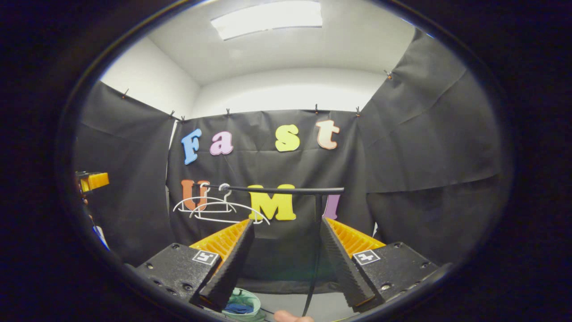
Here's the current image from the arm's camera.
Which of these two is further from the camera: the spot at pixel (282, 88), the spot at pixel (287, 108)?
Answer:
the spot at pixel (282, 88)
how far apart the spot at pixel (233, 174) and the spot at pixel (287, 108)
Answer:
0.8 m
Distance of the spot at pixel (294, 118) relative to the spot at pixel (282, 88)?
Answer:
0.9 m
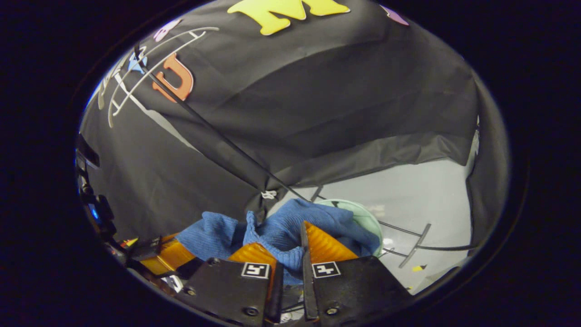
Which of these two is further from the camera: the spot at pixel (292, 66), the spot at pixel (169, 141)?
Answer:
the spot at pixel (169, 141)
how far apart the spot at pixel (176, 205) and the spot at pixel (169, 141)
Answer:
0.5 m
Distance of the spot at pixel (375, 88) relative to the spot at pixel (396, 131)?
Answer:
0.3 m
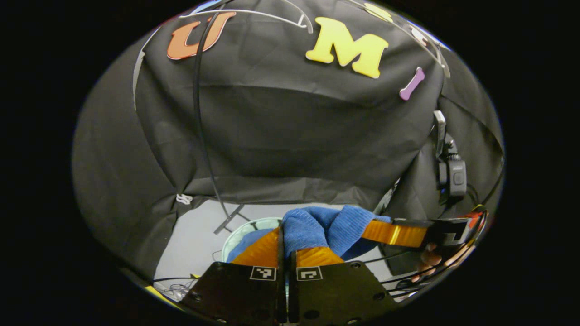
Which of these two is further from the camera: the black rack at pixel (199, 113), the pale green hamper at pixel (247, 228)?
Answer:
the pale green hamper
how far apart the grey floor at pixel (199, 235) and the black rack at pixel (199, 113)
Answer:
0.8 m
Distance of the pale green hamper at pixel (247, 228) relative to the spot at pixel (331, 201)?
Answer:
0.8 m
